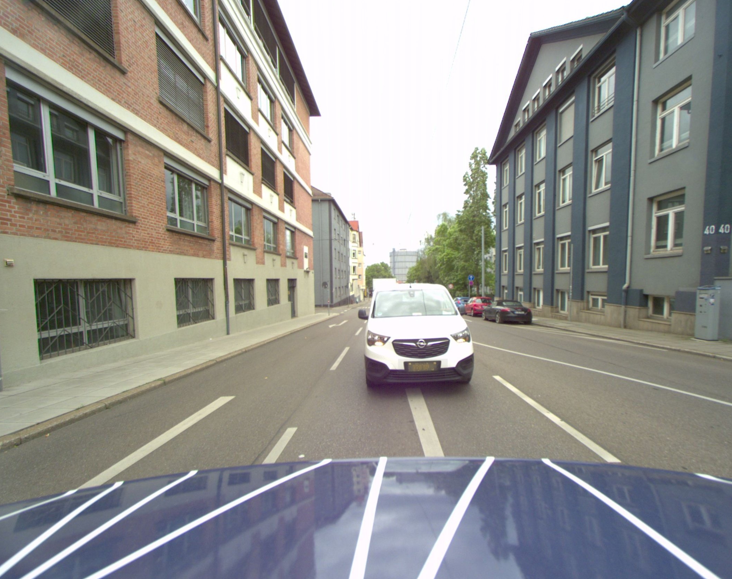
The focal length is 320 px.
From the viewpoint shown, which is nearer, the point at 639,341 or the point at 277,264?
the point at 639,341

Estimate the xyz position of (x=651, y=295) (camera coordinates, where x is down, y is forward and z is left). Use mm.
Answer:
(247, 11821, -11261)

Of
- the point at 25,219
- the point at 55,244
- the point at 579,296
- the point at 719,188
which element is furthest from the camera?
the point at 579,296

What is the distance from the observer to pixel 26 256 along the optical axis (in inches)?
241

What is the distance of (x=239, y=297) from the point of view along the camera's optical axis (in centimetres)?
1467

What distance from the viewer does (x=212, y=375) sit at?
752 cm

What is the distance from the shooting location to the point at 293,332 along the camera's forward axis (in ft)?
50.8

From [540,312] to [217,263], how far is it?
19.1 m

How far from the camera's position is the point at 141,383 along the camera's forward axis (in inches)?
258

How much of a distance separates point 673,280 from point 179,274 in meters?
17.1

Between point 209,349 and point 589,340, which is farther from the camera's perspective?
point 589,340

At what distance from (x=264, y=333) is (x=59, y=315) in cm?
817

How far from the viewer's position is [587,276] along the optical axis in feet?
51.7

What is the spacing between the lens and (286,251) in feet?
71.6

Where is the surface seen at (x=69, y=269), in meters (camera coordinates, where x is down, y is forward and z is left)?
(-0.39, 6.91, 6.07)

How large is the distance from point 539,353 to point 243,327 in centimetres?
1207

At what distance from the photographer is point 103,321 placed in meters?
7.94

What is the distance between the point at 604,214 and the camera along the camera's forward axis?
14460 millimetres

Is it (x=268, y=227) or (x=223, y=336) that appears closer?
(x=223, y=336)

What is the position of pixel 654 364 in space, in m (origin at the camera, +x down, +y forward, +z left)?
(1.82, 7.28, -7.08)

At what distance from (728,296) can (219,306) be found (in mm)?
17052

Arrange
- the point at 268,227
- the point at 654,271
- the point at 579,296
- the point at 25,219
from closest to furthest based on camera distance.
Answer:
1. the point at 25,219
2. the point at 654,271
3. the point at 579,296
4. the point at 268,227

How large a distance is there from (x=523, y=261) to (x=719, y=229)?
47.7 ft
